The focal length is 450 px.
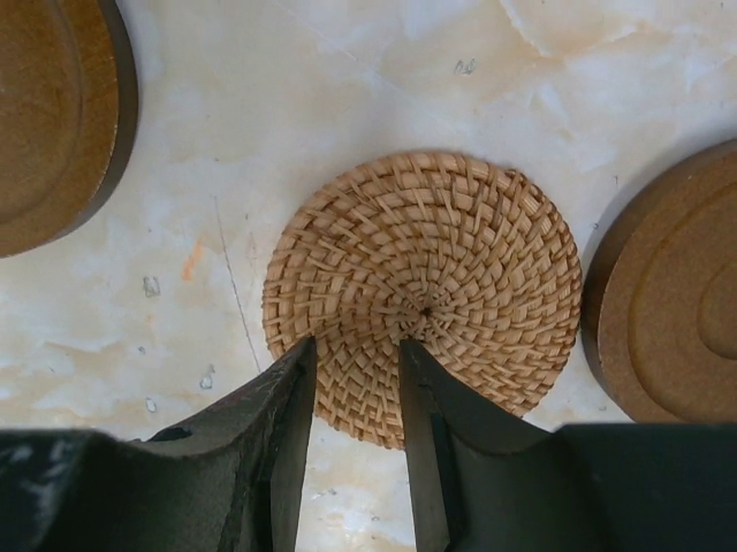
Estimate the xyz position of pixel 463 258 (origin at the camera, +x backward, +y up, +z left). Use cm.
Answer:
(-14.5, 0.7, -3.1)

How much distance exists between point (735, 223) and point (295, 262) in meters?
0.14

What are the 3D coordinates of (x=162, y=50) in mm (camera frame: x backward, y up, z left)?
(-128, 66, 59)

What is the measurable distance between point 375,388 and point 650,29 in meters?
0.14

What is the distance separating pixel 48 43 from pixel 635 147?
0.562 feet

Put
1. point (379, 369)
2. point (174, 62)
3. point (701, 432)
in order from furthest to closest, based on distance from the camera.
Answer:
point (379, 369) → point (174, 62) → point (701, 432)

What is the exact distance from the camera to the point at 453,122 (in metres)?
0.14

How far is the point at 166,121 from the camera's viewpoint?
135 millimetres

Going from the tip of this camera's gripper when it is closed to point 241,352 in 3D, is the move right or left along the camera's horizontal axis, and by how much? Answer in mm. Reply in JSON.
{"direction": "left", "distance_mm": 41}

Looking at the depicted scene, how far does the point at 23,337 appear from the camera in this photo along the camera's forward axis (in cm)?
15.7

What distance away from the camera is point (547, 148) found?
138mm

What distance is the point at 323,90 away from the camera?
0.13m

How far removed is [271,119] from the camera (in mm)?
135

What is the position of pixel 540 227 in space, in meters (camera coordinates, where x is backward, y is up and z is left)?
(-0.143, 0.017, -0.055)

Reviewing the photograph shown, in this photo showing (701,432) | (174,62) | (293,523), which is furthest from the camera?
(174,62)

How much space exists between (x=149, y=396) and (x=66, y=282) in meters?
0.05

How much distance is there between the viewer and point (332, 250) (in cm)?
14.4

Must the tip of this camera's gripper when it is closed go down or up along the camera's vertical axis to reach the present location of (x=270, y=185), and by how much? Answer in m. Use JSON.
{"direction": "up", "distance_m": 0.050}

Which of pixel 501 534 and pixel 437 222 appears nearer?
pixel 501 534

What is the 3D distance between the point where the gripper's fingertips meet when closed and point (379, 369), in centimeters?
1.7

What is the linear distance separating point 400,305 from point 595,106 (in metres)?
0.09

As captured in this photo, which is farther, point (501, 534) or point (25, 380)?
point (25, 380)

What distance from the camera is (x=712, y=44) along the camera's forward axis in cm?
13.0

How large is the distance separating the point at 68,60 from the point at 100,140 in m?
0.02

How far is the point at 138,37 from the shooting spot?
0.418 ft

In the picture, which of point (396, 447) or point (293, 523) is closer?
point (293, 523)

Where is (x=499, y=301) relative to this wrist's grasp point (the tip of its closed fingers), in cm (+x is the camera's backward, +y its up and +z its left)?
(-0.1, 1.3, -4.7)
